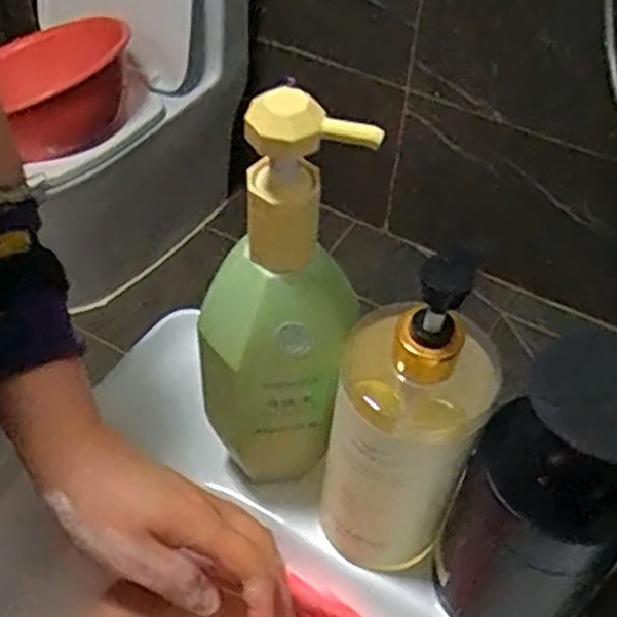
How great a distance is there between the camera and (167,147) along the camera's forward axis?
1.941m

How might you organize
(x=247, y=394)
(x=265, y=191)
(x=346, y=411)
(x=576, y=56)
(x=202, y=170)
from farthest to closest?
1. (x=202, y=170)
2. (x=576, y=56)
3. (x=247, y=394)
4. (x=346, y=411)
5. (x=265, y=191)

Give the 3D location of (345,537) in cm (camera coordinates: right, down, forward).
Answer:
(2.2, 13.6, 46.7)

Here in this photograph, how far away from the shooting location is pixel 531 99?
140.6cm

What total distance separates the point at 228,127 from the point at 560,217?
0.831m

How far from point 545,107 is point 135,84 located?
2.491ft

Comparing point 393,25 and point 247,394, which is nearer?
point 247,394

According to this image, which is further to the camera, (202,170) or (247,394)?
(202,170)

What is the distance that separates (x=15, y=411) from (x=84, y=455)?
43 mm

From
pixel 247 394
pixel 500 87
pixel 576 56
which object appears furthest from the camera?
pixel 500 87

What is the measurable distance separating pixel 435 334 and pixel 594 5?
3.540 feet

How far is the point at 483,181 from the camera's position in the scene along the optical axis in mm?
1524

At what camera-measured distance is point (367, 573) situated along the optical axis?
1.579 ft

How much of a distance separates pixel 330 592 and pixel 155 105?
1247mm

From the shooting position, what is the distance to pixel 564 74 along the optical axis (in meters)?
1.316

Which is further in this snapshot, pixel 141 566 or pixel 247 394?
pixel 247 394

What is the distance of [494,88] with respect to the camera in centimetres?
144.6

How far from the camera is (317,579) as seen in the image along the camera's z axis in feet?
1.612

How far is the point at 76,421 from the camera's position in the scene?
1.291ft

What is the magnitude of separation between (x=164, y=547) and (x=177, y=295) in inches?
46.93

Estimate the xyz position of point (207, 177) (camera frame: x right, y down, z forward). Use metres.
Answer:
(-0.250, -0.325, 1.962)

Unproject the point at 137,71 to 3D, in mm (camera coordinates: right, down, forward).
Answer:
(-330, -456, 1526)

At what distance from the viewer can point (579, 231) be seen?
151.1cm
